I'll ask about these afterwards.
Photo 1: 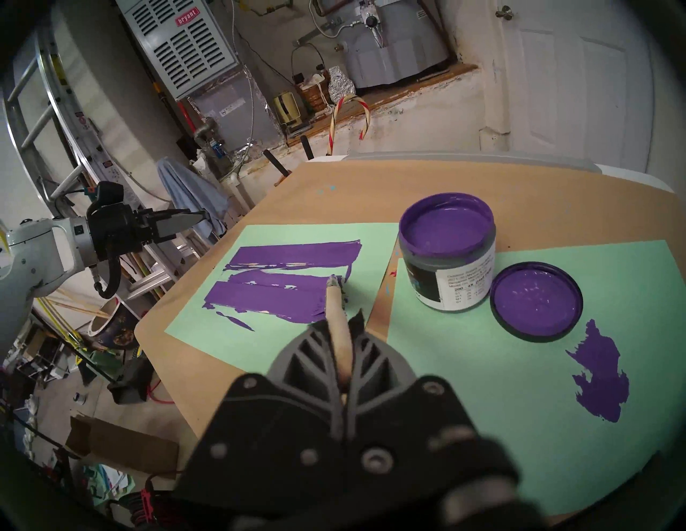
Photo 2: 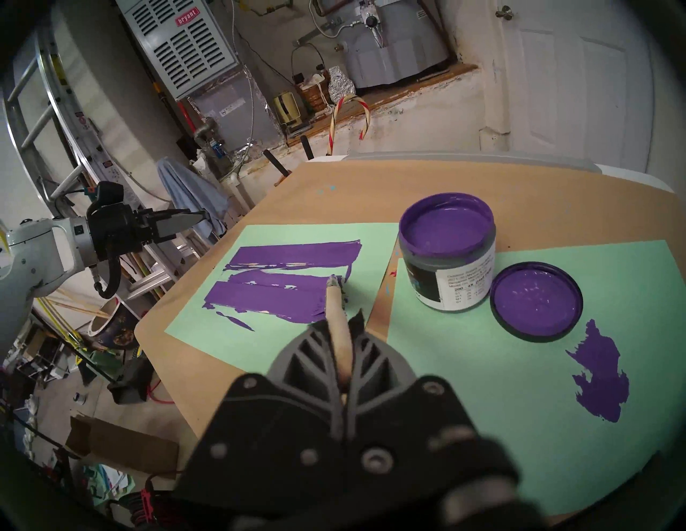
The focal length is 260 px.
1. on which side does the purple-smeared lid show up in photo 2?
right
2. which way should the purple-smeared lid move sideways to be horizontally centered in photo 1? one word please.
left
